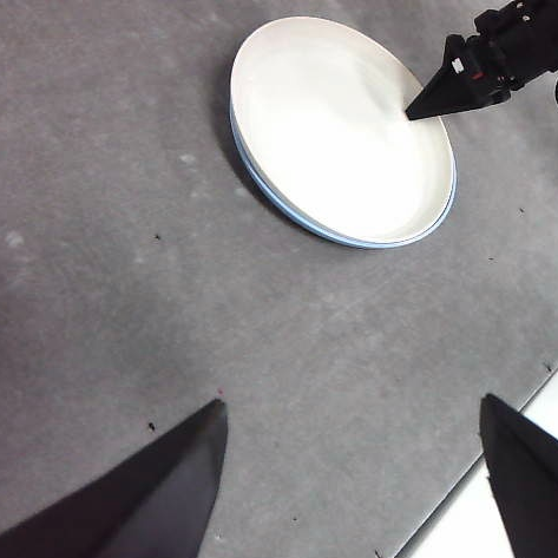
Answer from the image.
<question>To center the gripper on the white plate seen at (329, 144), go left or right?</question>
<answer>Confirmed: left.</answer>
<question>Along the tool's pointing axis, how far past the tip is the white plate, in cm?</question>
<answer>Estimated 35.7 centimetres.</answer>
